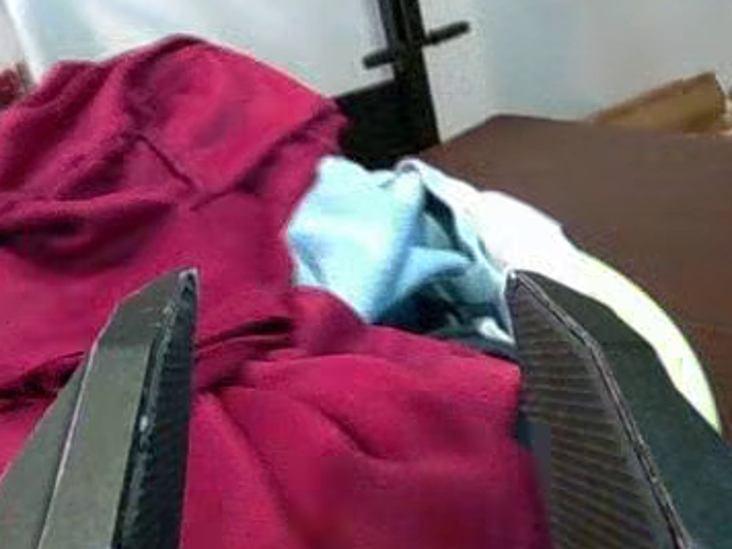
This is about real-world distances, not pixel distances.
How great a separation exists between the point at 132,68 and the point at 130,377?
246 mm

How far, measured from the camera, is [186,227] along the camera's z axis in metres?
0.236

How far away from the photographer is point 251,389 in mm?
161

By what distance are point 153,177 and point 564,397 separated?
0.192m

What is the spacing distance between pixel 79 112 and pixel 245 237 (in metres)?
0.106

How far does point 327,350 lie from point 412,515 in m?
0.050

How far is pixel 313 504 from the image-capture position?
0.135 meters

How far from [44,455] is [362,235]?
15.4 centimetres

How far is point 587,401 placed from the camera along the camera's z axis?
0.092 metres

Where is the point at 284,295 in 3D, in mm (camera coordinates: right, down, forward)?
(-19, 5, 194)

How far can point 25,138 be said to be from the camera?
0.285 m

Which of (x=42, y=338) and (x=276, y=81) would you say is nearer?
(x=42, y=338)

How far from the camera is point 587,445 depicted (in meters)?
0.092

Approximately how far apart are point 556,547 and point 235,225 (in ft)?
0.514

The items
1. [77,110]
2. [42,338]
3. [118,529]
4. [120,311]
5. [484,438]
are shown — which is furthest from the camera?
[77,110]

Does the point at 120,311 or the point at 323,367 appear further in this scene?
the point at 323,367

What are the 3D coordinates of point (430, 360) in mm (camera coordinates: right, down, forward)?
(13, 17, 177)

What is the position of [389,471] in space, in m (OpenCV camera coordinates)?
(0.003, 0.031, 0.138)

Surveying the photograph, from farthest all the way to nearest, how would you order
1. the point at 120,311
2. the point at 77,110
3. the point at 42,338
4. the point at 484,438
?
1. the point at 77,110
2. the point at 42,338
3. the point at 484,438
4. the point at 120,311

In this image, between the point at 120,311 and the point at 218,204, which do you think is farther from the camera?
the point at 218,204

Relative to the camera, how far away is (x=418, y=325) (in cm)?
22.0

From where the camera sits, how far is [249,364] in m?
0.168

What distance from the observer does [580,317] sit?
100 mm
